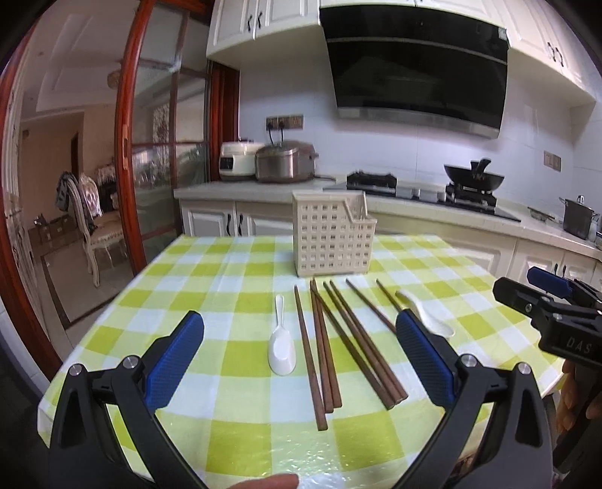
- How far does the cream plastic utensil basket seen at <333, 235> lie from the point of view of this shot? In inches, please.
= 15.8
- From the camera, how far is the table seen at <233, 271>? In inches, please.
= 17.5
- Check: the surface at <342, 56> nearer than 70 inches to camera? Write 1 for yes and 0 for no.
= 1
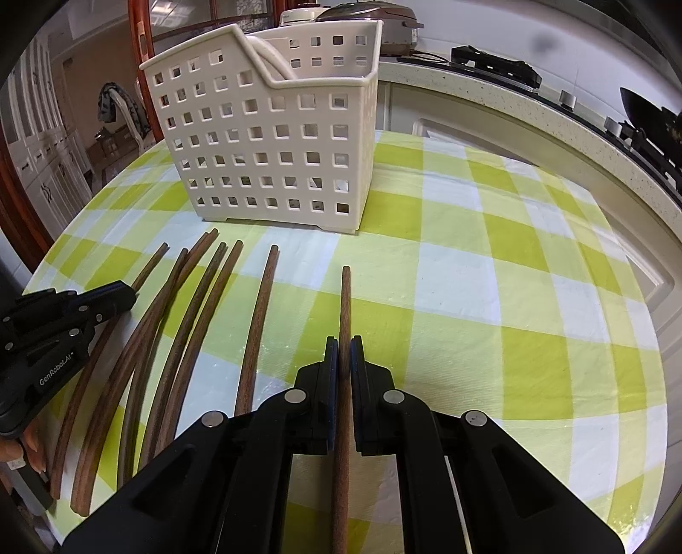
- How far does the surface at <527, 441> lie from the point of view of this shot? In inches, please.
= 3.7
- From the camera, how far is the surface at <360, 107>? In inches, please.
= 4.3
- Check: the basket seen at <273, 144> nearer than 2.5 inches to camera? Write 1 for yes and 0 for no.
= 0
